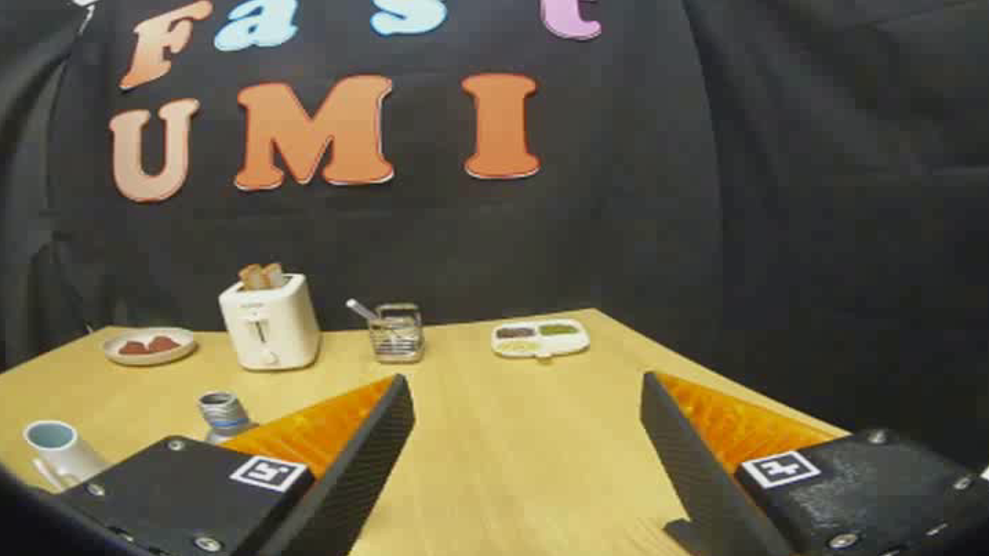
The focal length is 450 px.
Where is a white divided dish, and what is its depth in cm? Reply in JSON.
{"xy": [542, 338], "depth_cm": 72.8}
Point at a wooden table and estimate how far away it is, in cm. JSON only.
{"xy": [502, 484], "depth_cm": 33.9}
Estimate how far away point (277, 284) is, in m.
0.720
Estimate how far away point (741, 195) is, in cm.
96.6
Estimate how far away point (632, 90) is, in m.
0.989
